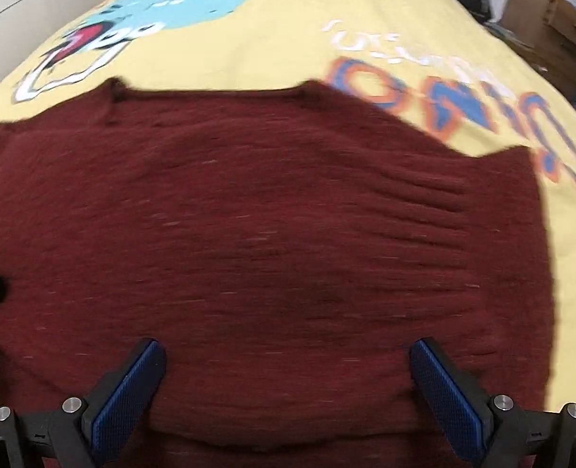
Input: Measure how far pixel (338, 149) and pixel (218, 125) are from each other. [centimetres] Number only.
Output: 6.8
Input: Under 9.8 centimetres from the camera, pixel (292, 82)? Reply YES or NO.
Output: NO
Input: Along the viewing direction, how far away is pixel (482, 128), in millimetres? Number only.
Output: 207
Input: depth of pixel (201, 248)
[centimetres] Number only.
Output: 12.2
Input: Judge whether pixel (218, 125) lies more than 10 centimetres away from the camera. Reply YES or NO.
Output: YES
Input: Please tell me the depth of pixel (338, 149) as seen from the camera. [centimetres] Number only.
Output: 14.3
